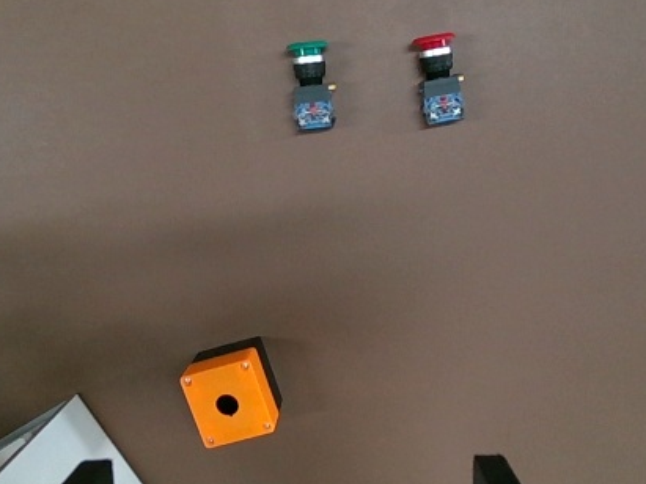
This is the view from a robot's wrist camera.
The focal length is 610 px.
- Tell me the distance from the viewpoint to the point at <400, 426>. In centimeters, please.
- 64.5 cm
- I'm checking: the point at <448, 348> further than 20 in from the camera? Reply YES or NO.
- YES
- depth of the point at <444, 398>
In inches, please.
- 25.0 in
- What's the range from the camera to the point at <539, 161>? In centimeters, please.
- 57.3 cm
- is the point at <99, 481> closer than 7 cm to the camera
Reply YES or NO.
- NO
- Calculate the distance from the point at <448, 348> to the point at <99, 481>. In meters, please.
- 0.511 m
